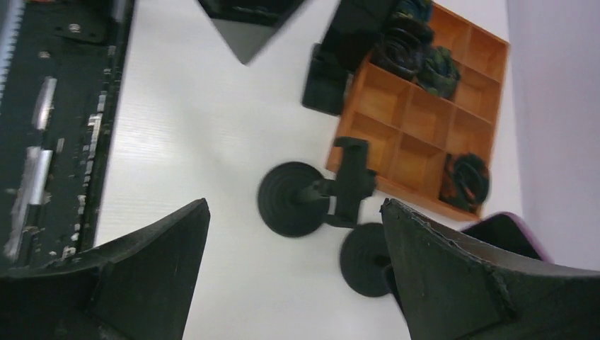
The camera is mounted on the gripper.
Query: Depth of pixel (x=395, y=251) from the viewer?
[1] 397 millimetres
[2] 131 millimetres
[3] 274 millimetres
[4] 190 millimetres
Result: [2]
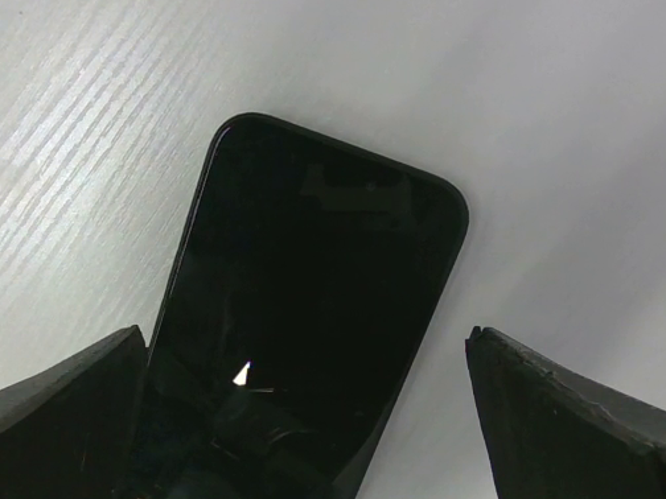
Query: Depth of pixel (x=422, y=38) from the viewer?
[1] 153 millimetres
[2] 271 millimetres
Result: [1]
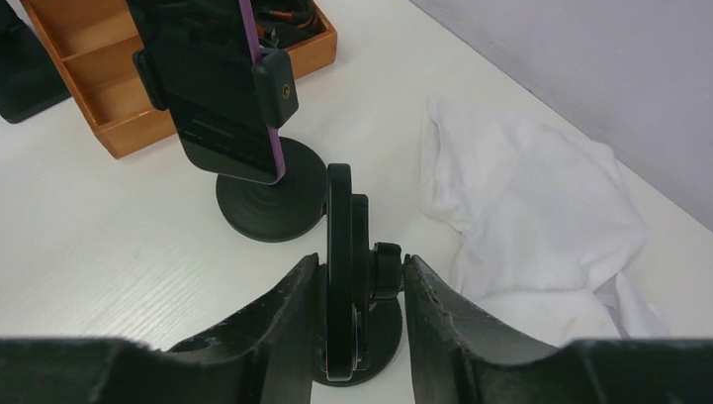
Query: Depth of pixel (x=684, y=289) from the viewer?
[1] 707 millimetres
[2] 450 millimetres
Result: [2]
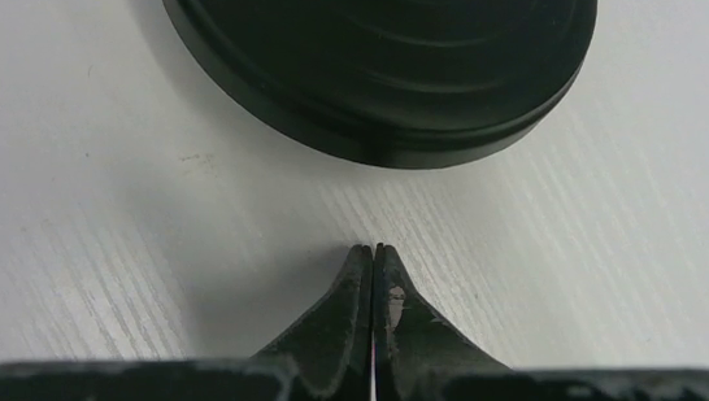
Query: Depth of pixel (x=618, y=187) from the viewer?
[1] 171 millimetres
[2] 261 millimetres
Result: [1]
